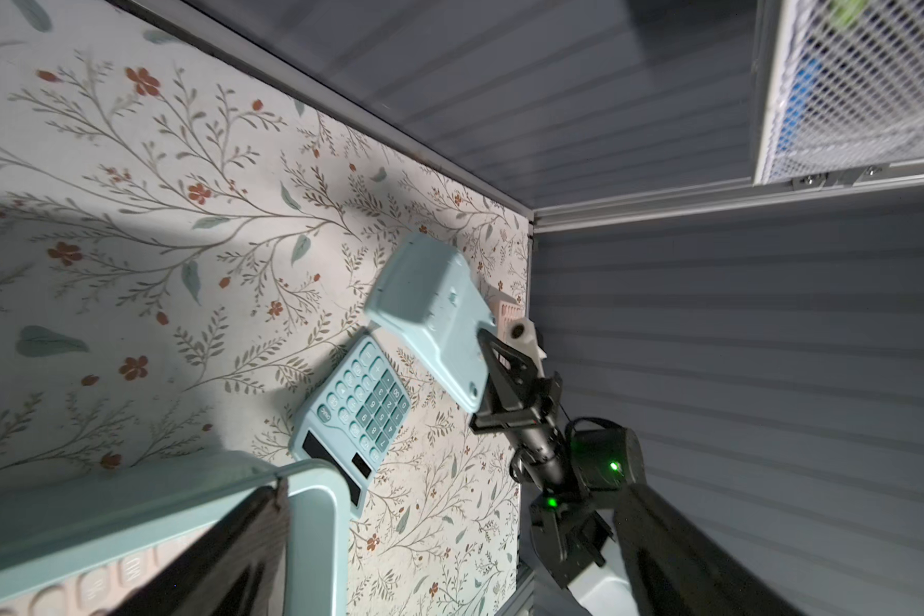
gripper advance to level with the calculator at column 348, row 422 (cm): 21.0
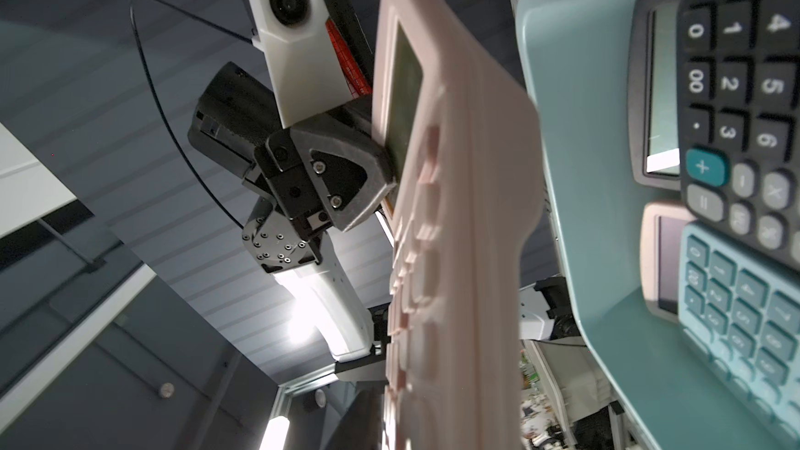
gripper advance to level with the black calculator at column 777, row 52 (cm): 7.2
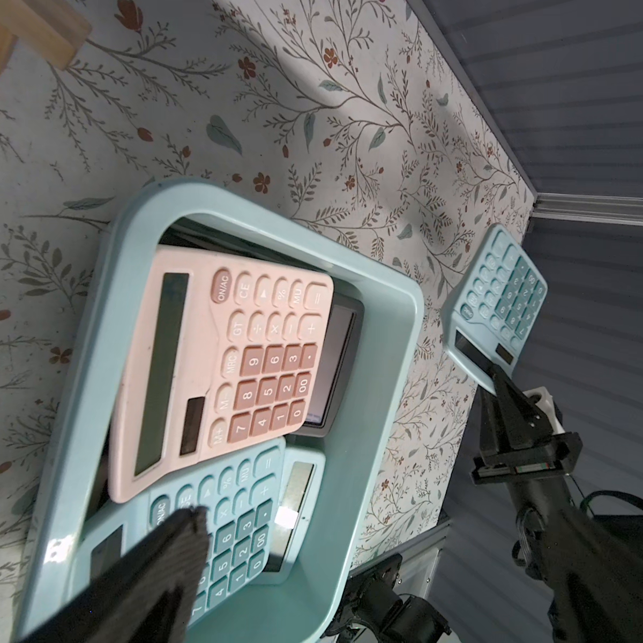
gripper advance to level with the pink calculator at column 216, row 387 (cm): 10.9
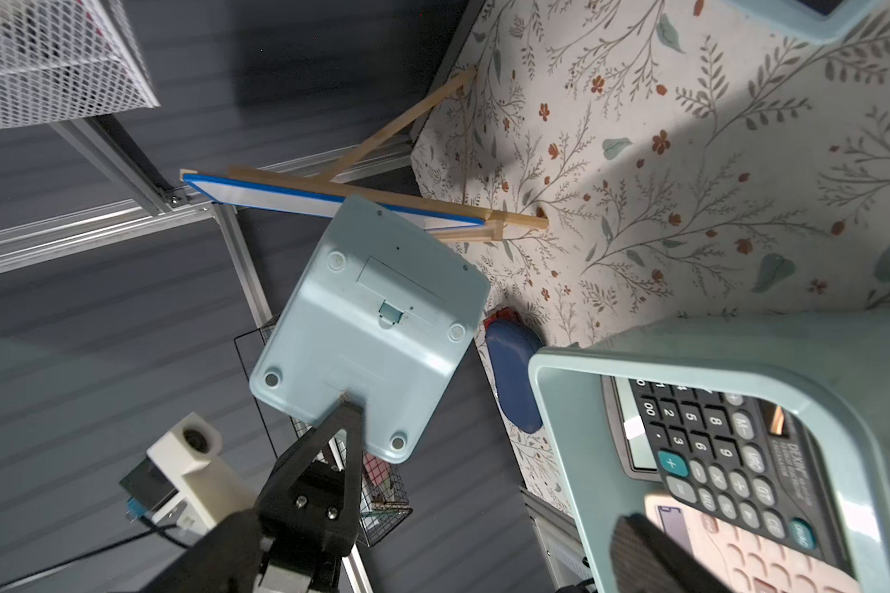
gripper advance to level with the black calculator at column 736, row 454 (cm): 12.4
